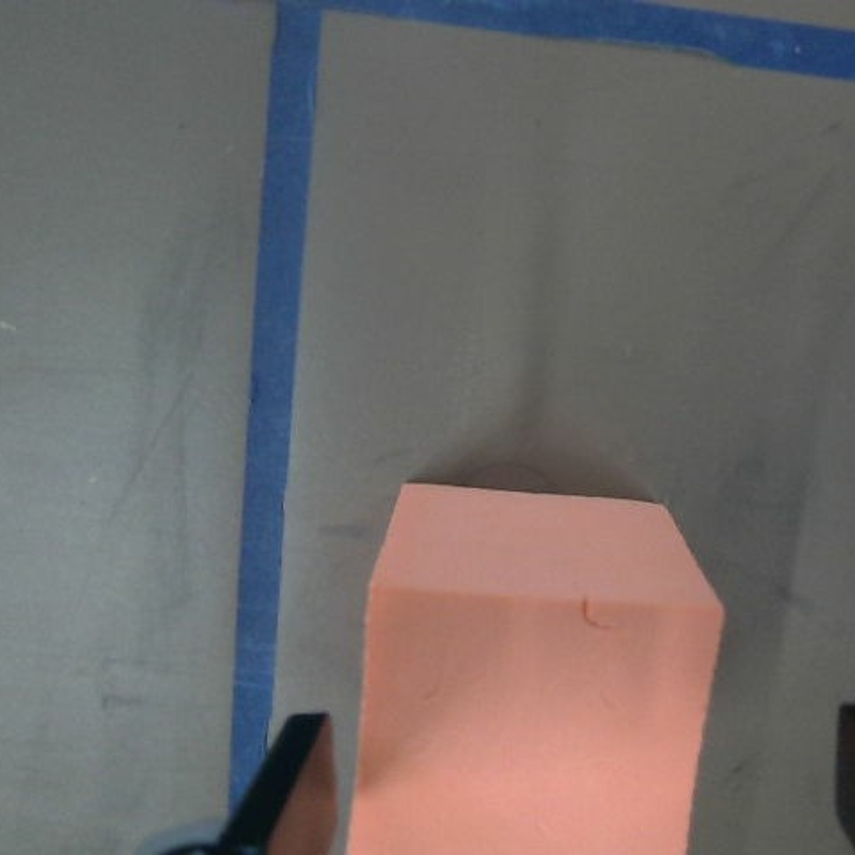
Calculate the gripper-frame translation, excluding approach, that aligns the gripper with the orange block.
0.007 metres left, 0.026 metres up
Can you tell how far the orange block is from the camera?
0.141 metres
